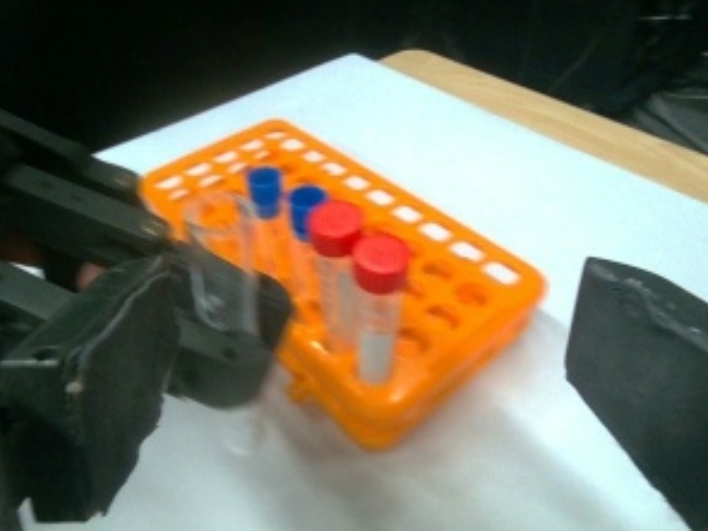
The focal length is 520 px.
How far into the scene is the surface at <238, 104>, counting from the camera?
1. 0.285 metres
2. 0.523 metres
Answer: 2
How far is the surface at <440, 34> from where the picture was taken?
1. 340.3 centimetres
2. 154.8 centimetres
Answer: 2
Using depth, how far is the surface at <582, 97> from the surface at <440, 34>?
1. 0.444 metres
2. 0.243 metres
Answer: 1
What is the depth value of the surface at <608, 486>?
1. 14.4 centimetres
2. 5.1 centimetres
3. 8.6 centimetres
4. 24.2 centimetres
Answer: 4
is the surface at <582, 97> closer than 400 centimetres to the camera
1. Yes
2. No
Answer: 1
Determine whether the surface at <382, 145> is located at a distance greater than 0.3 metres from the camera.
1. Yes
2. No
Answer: 1
